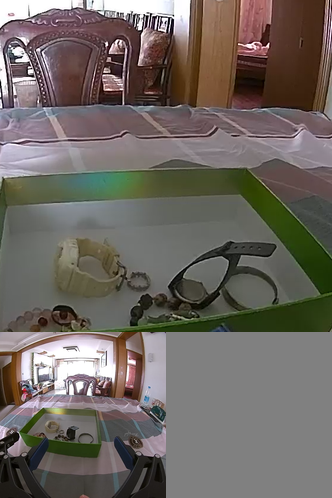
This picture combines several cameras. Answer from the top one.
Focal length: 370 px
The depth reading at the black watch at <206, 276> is 34.8cm.
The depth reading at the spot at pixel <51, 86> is 106.3cm.
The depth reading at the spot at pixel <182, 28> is 243.7cm.
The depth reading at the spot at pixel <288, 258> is 34.4cm.
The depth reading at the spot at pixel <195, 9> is 225.3cm.
